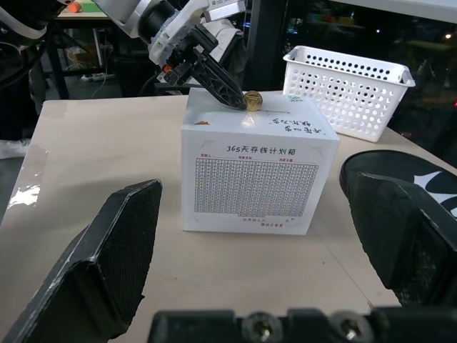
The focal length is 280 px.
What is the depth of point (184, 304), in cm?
27.4
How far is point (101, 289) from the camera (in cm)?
6.1
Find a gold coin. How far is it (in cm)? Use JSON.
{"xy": [253, 98], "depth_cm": 32.2}
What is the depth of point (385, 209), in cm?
7.6
